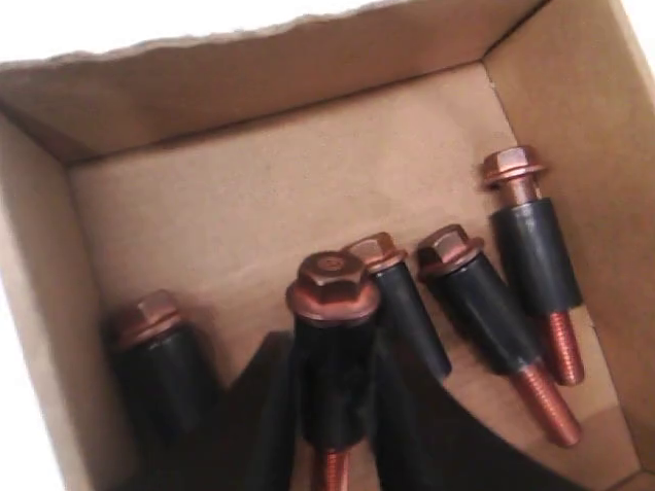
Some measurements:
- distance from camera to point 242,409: 83 mm
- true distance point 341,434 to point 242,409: 31 mm
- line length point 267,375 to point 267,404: 9 mm
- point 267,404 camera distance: 84 mm
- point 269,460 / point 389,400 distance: 26 mm
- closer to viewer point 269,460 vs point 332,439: point 269,460
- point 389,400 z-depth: 91 mm
